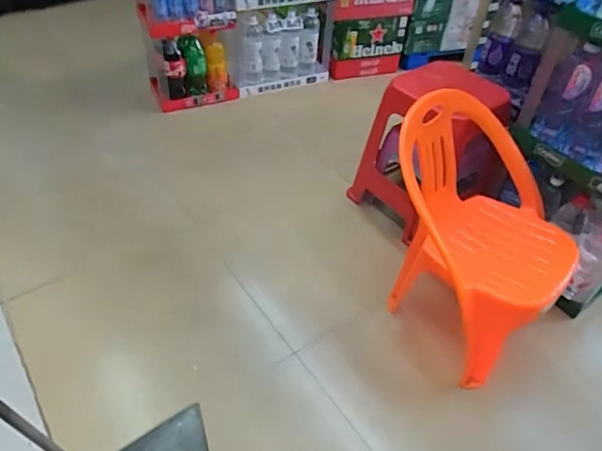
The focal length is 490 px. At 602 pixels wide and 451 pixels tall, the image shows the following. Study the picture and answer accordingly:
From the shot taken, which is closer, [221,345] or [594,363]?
[221,345]

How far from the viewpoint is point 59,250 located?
153.0 cm

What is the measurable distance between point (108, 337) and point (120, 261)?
0.27m

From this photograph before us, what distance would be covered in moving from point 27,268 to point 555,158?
159.0cm

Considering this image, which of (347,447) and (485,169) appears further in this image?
(485,169)

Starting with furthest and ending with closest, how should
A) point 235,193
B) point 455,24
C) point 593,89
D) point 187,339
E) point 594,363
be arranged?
1. point 455,24
2. point 235,193
3. point 594,363
4. point 187,339
5. point 593,89

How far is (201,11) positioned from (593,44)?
1.28m

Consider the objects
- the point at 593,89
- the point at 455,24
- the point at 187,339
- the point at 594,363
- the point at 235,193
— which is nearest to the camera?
the point at 593,89

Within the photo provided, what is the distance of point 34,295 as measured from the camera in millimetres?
1425

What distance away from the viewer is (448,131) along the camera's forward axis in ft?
4.03

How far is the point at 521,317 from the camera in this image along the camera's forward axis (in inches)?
44.03

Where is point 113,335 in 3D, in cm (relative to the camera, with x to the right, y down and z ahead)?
(-52.2, 30.4, 134.9)

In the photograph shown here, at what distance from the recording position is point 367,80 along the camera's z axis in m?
2.26

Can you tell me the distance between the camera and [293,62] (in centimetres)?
207.5

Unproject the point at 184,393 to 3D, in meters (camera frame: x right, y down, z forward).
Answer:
(-0.299, 0.429, 1.242)

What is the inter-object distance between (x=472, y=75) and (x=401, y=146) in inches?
21.01

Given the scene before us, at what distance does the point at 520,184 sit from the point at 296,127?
0.71m

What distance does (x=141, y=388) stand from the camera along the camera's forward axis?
1.25 m

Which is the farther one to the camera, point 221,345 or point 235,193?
point 235,193

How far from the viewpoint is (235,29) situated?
6.301 feet

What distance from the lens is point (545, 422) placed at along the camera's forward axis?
1.39m

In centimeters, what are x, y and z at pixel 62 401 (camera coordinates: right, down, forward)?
(-60.9, 44.9, 123.7)

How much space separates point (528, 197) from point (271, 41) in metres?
1.20
